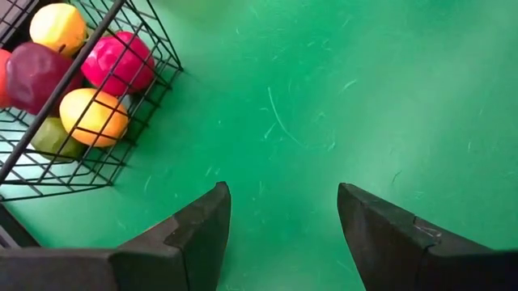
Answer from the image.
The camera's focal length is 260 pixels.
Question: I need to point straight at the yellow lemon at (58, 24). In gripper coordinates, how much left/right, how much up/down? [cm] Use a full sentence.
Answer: The alignment correction needed for the yellow lemon at (58, 24) in the gripper's own frame is 24.6 centimetres left and 8.7 centimetres up.

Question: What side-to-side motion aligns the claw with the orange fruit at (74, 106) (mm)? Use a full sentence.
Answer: To line the gripper up with the orange fruit at (74, 106), it needs to move 191 millimetres left.

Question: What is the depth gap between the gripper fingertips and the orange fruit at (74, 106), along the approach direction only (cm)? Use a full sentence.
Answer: Along the tool axis, the orange fruit at (74, 106) sits beyond the tool tip by 15.3 centimetres.

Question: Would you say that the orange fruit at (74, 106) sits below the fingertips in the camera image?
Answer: No.

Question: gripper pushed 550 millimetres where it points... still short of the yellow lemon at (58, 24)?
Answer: no

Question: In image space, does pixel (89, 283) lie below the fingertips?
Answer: Yes.

